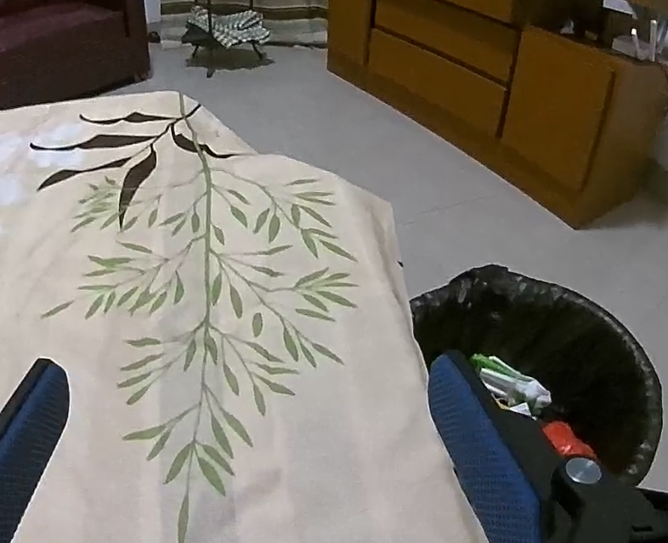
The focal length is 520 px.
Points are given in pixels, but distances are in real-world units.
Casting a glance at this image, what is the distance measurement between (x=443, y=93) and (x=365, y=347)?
1.598 metres

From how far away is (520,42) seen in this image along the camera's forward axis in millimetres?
1322

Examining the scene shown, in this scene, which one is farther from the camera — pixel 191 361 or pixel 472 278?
pixel 472 278

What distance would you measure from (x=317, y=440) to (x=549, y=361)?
330mm

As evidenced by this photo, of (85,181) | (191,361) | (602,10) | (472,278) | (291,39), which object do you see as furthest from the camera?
(291,39)

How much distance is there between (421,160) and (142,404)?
5.027 ft

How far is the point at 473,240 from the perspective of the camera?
1353 millimetres

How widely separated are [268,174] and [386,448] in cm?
22.7

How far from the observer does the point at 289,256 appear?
0.304m

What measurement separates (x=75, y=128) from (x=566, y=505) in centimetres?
50.3

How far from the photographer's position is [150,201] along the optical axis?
33.8 centimetres

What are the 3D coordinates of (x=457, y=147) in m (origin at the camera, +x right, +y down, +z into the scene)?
(0.432, -0.414, 1.724)

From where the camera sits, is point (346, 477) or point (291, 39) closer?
point (346, 477)

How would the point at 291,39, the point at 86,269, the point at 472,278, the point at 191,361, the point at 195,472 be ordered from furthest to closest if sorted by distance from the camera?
the point at 291,39 → the point at 472,278 → the point at 86,269 → the point at 191,361 → the point at 195,472

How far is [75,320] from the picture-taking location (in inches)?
9.98

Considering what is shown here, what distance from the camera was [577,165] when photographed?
1.327 metres

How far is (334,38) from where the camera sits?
6.804ft

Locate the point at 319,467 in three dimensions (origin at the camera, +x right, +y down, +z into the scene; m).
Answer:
(-0.004, 0.081, 0.206)

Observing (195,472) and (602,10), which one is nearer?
(195,472)

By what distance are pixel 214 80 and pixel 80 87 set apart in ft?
1.910

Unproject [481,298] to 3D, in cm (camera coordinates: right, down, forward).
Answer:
(13.6, 2.6, 46.9)

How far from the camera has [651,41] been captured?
1.130 meters

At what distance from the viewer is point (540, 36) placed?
4.114ft
